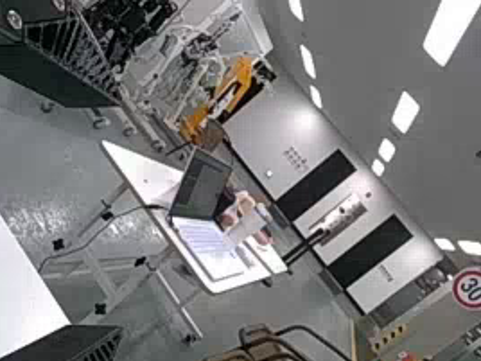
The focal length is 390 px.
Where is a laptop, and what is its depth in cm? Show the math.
Location: (203, 166)
Opposite edges: (193, 152), (214, 281)
Size in the image = √((214 - 193)² + (281 - 152)²) = 131 px
Physical size ≈ 39.6 cm
Depth = focal length · physical size / size in the image = 390 · 39.6 / 131 = 117.9 cm
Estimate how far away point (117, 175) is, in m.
3.123
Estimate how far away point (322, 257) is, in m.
9.447
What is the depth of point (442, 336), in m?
7.448
